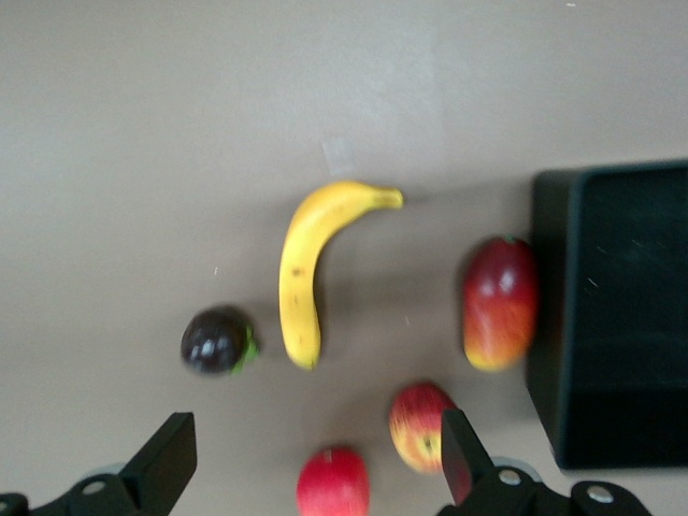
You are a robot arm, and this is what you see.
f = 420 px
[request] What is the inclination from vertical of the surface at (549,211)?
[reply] around 5 degrees
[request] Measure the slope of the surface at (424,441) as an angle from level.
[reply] around 9 degrees
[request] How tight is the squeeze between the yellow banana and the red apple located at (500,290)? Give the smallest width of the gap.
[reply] around 7 centimetres
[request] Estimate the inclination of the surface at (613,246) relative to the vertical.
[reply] around 90 degrees
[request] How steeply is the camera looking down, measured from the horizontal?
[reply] around 73 degrees
